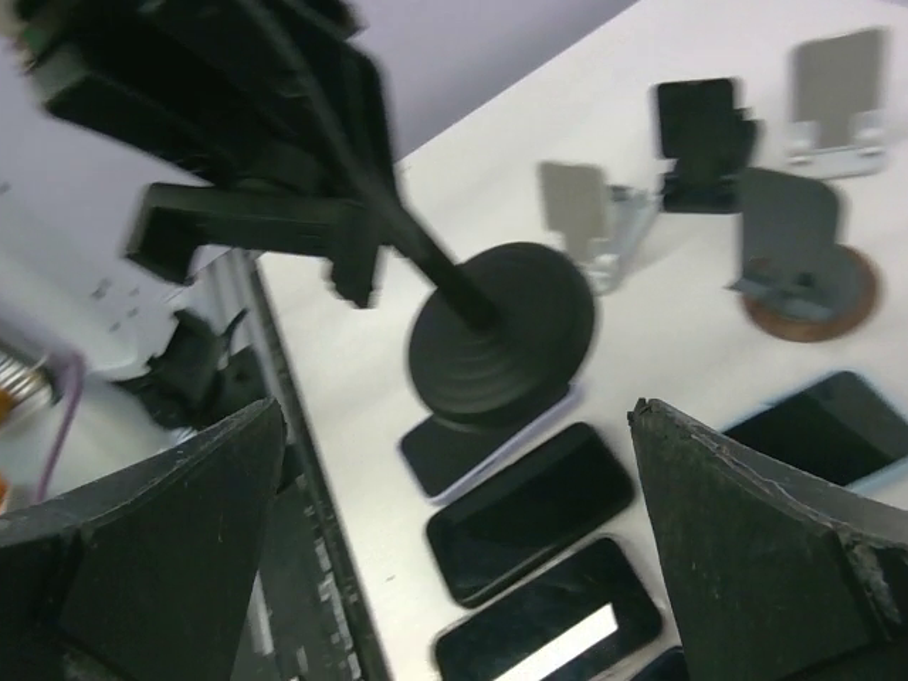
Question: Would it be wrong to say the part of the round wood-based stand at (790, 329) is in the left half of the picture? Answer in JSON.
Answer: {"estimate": "yes"}

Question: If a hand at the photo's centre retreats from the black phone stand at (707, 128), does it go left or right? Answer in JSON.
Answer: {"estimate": "left"}

